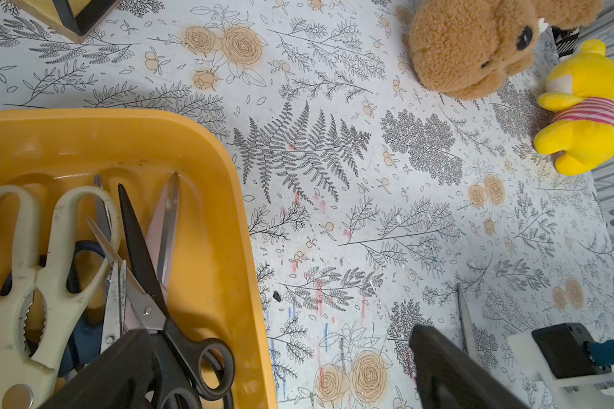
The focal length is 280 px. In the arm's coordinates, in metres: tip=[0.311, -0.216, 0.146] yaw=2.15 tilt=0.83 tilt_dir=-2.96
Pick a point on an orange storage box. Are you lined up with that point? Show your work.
Orange storage box: pixel (47, 149)
Where the gripper would land if lowered straight down: (207, 299)
Offset right in the image ≈ -0.108 m
Offset up in the image ≈ 0.086 m
Image right, in the arm's axes = (cos(yaw), sin(yaw)) = (cos(2.15), sin(2.15)) = (-0.547, 0.837)
Image up, in the arm's axes = (-sin(yaw), cos(yaw)) = (-0.837, -0.547)
Move = offset right × image right + offset up × image up = -0.108 × (-0.547, 0.837) + 0.086 × (-0.837, -0.547) = (-0.013, -0.137) m
New position = tip + move = (0.311, -0.216) + (-0.013, -0.137) = (0.298, -0.353) m
Distance to move = √((-0.013)² + (-0.137)²) = 0.138 m
Lined up (within 0.02 m)? 0.138 ≥ 0.02, so no
